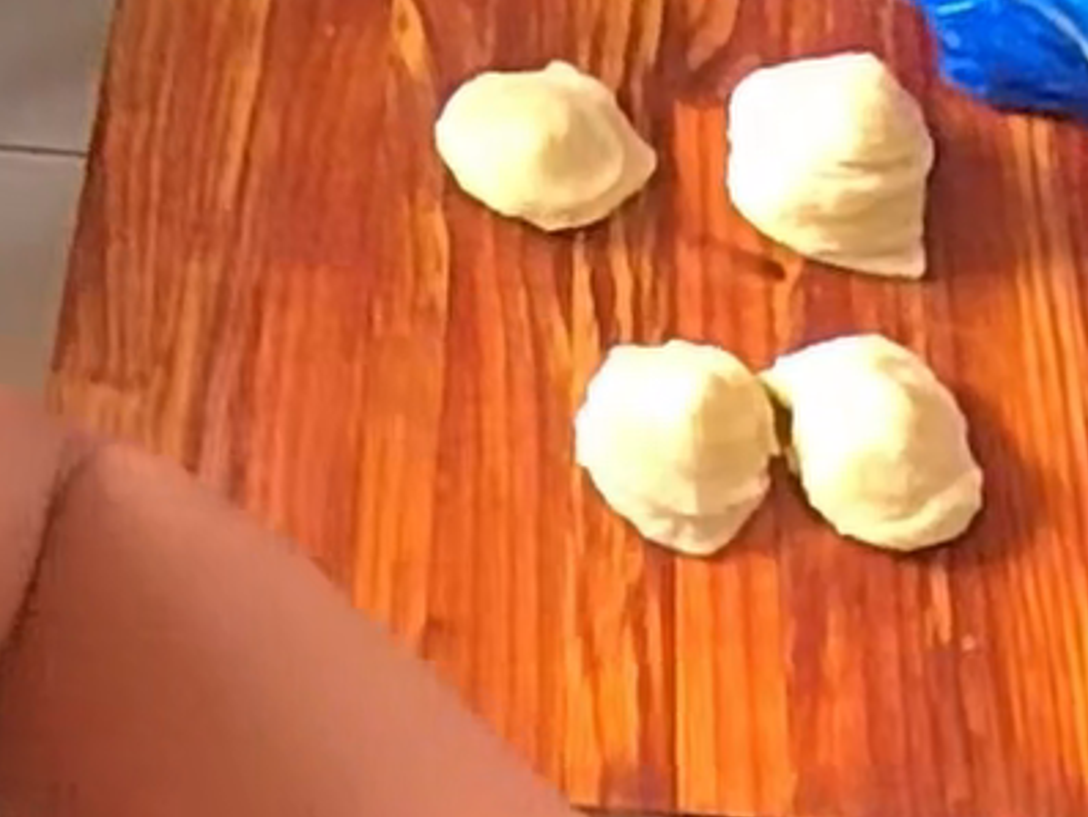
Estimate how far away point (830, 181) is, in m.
0.753
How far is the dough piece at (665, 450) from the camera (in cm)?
73.5
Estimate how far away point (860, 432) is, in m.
0.718
